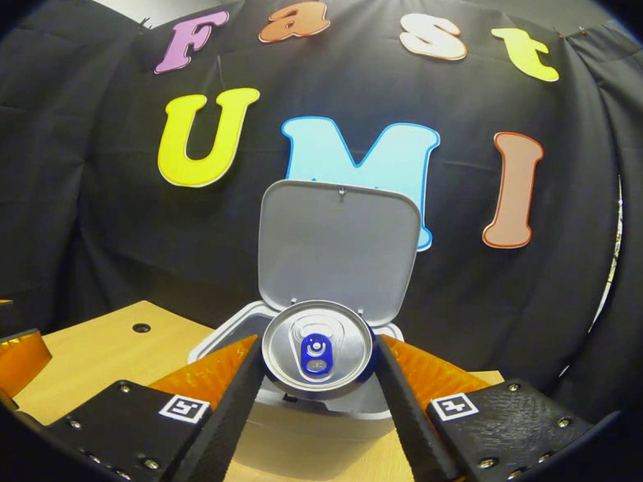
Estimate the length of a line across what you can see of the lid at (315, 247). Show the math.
True size ≈ 19.0 cm
Edge pixels: (259, 238), (412, 264)
Apparent size = √((412 - 259)² + (264 - 238)²) = 155 px
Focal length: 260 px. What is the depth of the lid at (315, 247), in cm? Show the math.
Depth = focal length × true size / apparent size = 260 × 19.0 / 155 = 31.9 cm
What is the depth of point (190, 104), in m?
0.593
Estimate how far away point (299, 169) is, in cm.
53.6
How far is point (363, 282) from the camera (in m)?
0.312
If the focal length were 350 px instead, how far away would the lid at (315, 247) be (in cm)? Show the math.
Depth = focal length × true size / apparent size = 350 × 19.0 / 155 = 42.9 cm
